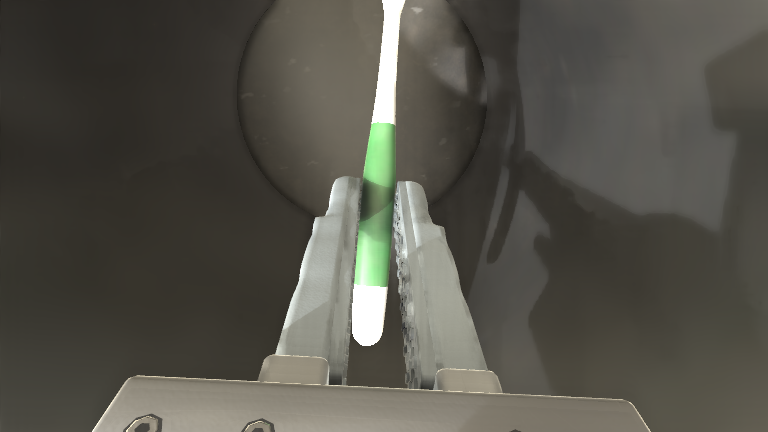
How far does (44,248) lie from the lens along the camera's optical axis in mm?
131

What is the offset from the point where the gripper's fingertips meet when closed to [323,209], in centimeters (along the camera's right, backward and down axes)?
(-5.9, -22.4, 0.2)

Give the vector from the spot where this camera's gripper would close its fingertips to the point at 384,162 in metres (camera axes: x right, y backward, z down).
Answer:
(0.003, 0.004, -0.014)

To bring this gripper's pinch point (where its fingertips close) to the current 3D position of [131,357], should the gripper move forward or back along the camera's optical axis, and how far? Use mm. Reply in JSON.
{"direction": "back", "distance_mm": 25}

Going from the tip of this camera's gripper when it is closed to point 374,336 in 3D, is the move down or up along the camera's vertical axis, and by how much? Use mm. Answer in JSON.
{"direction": "down", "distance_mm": 58}

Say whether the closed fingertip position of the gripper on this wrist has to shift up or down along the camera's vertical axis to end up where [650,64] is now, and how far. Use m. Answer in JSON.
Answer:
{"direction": "up", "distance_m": 0.053}

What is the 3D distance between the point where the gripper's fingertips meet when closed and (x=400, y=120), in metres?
0.217

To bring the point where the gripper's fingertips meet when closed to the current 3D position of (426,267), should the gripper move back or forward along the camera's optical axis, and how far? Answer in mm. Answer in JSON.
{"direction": "back", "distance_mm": 60}

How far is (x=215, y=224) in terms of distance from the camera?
248 mm

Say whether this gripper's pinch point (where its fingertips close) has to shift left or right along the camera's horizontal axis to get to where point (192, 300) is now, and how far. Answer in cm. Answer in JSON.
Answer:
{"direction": "left", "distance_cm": 9.1}

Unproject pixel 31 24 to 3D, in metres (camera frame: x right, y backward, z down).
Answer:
(-0.112, -0.123, -0.061)

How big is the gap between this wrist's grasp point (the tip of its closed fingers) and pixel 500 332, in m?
0.098

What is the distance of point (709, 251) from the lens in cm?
13.2

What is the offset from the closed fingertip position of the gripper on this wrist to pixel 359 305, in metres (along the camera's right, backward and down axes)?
(-0.007, 0.009, 0.045)

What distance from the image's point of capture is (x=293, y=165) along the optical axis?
1.232ft

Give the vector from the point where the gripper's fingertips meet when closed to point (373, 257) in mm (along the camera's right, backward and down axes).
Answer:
(-2, 9, 26)

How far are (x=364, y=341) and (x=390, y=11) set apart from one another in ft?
0.482

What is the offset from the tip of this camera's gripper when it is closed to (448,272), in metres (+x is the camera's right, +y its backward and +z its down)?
(0.021, 0.060, 0.024)
